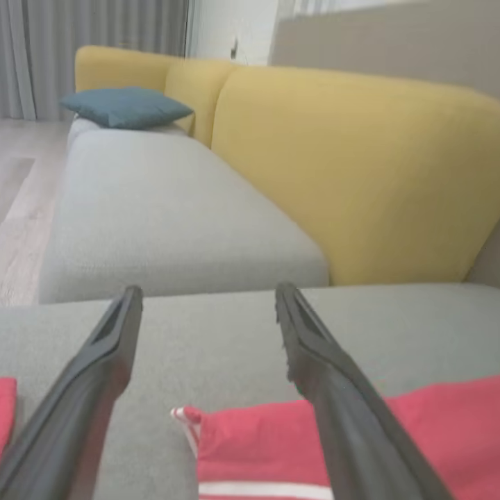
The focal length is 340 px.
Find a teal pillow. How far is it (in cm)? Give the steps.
Location: (126, 106)
Endpoints: (67, 108), (191, 108)
Size in the image = 191 − 67 = 124 px
Real size ≈ 59.7 cm
Distance from the camera = focal length × real size ÷ size in the image = 340 × 59.7 ÷ 124 = 163.7 cm
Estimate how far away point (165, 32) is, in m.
3.160
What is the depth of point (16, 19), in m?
2.783
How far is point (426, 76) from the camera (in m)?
0.871
